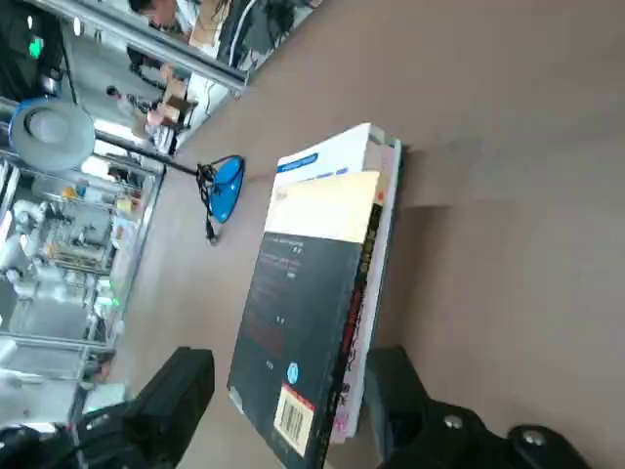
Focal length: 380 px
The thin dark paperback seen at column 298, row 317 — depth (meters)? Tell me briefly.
Estimated at 0.28 meters.
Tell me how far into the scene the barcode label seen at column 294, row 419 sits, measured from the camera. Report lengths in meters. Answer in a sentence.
The barcode label seen at column 294, row 419 sits about 0.26 meters away.
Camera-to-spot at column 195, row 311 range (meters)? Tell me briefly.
I'd say 0.77 meters.
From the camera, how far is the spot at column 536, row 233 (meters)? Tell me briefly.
0.21 meters, roughly.
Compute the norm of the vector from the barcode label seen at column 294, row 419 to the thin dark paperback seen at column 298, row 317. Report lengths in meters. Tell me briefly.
~0.07 meters
